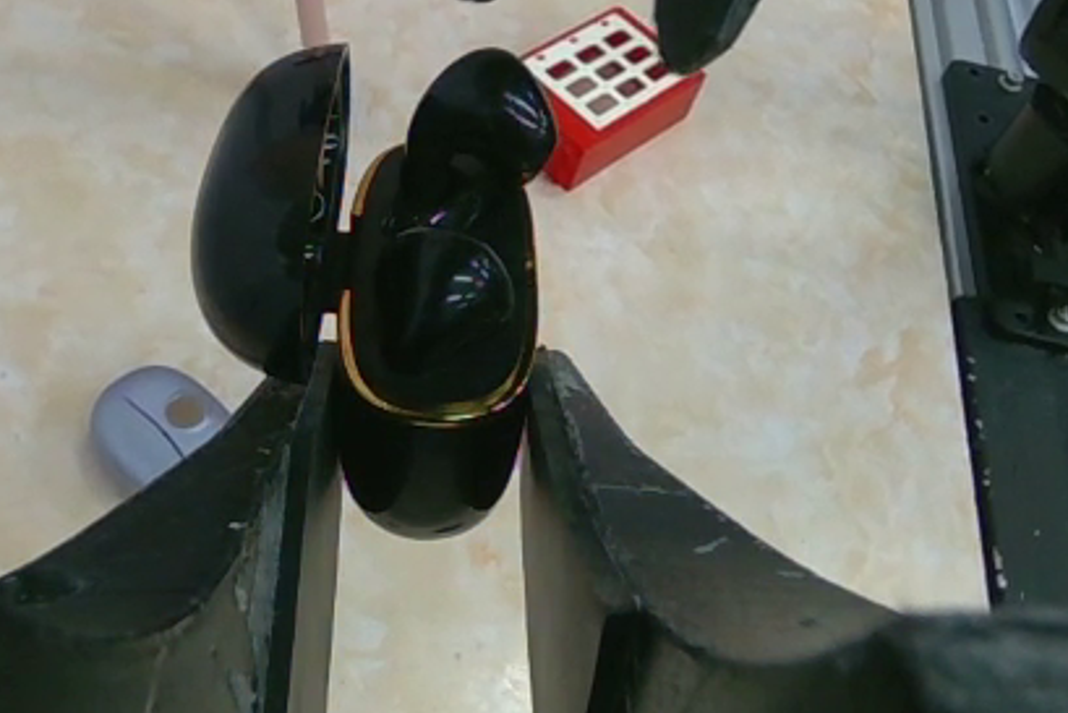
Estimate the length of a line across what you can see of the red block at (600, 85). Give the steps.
Physical size ≈ 7.2 cm
Opposite edges: (566, 31), (638, 144)
Size in pixels = √((638 - 566)² + (144 - 31)²) = 134 px
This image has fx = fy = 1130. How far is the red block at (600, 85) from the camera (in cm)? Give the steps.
Distance from the camera = focal length × physical size / size in pixels = 1130 × 7.2 / 134 = 60.7 cm
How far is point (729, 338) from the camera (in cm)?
52.1
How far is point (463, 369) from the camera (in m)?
0.120
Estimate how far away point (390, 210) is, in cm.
13.1
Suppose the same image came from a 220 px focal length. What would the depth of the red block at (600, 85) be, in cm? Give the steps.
Distance from the camera = focal length × physical size / size in pixels = 220 × 7.2 / 134 = 11.8 cm
